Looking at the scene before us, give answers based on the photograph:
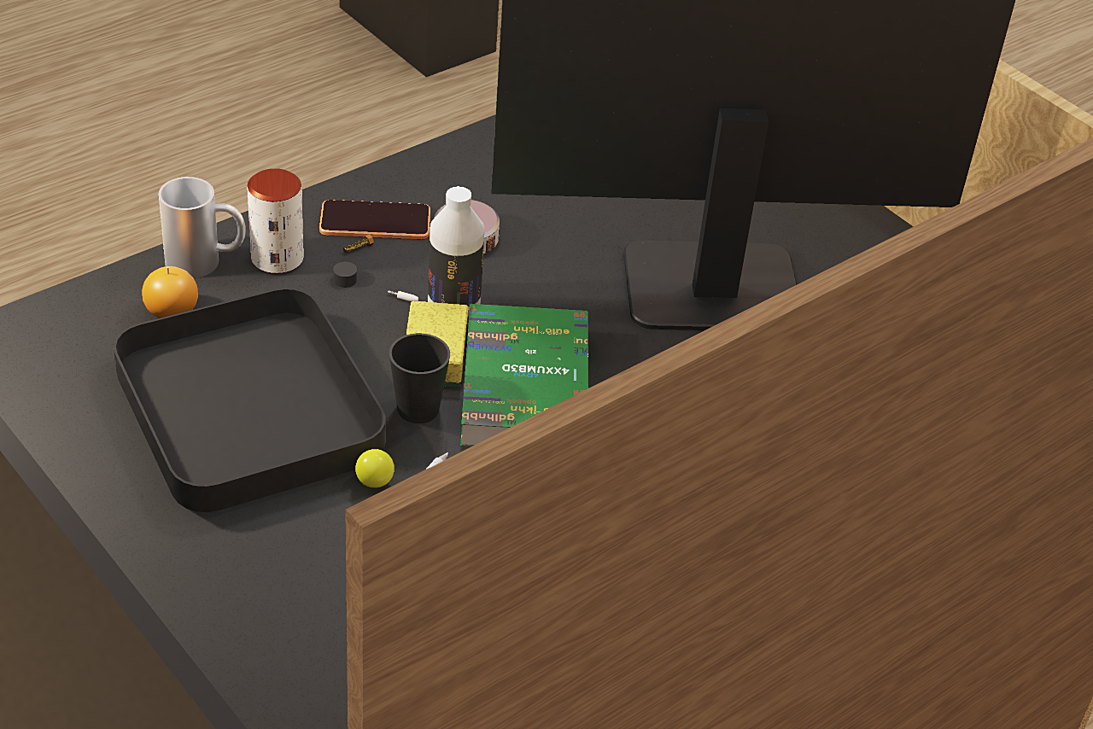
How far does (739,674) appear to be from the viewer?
170.4 centimetres

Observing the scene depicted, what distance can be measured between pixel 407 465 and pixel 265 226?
0.387 meters

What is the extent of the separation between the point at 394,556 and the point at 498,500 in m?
0.088

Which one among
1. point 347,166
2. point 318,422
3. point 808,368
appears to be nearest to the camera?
point 808,368

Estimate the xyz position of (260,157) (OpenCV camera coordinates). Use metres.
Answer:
(-0.623, -0.450, 3.935)

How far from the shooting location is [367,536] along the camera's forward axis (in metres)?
1.189

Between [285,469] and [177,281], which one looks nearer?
[285,469]

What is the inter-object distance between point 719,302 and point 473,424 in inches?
16.01

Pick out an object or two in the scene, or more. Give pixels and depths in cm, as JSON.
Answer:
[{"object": "ball", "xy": [375, 468], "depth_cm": 199.5}, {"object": "monitor", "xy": [739, 121], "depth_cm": 211.5}]

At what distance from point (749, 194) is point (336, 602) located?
28.06 inches

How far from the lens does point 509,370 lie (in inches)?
83.86

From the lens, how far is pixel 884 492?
1677mm

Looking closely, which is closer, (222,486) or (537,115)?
(222,486)

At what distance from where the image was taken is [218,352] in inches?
85.29

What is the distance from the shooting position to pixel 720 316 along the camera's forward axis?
2269 mm

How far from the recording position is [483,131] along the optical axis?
255.0 cm

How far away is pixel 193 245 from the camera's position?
7.336 feet

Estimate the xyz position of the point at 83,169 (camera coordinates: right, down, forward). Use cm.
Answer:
(-98.8, -41.6, 386.1)
